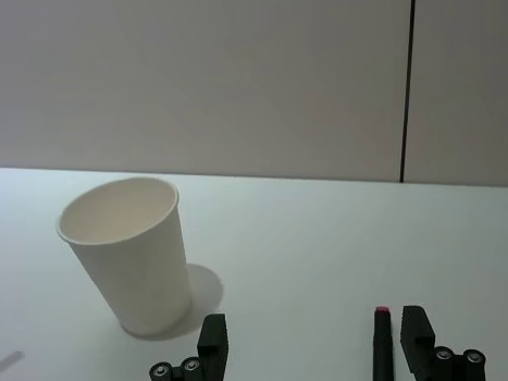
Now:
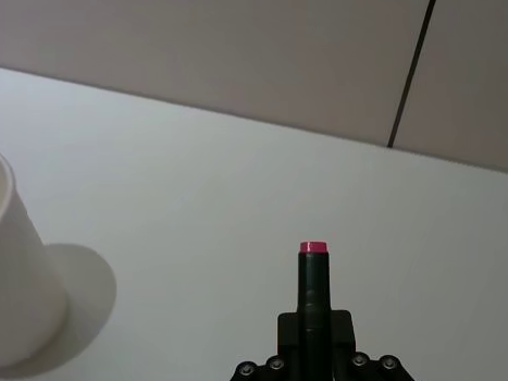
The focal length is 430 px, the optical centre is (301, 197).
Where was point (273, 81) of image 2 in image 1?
[308, 153]
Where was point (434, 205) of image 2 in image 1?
[438, 217]
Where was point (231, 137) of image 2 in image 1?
[282, 196]
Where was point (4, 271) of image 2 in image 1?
[170, 253]
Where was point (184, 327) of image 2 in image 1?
[273, 308]
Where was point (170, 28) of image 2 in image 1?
[234, 128]
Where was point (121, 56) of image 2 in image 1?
[198, 154]
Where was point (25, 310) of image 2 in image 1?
[173, 292]
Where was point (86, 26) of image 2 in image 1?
[175, 137]
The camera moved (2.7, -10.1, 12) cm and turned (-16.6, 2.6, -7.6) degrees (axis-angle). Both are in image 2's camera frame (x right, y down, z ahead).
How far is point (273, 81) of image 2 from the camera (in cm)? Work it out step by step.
In image 1: (308, 153)
Lens distortion: small
With the camera's turn undone = (308, 153) rotated by (16.6, -2.6, 7.6) degrees = (303, 20)
Disparity in y = 20 - 81 = -61 px
Pixels from centre = 20 - 197 = -177 px
Depth = (focal length × move down - pixels from centre × move ahead) / disparity = (430 × (-10.1) - (-177) × 12) / (-61) = (-4343 - (-2124)) / (-61) = -2219 / (-61) = 36.4 cm
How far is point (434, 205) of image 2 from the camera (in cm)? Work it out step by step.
In image 1: (438, 217)
Lens distortion: small
With the camera's turn undone = (438, 217) rotated by (16.6, -2.6, 7.6) degrees = (424, 108)
Disparity in y = 108 - 205 = -97 px
Pixels from centre = 108 - 197 = -89 px
Depth = (focal length × move down - pixels from centre × move ahead) / disparity = (430 × (-10.1) - (-89) × 12) / (-97) = (-4343 - (-1068)) / (-97) = -3275 / (-97) = 33.8 cm
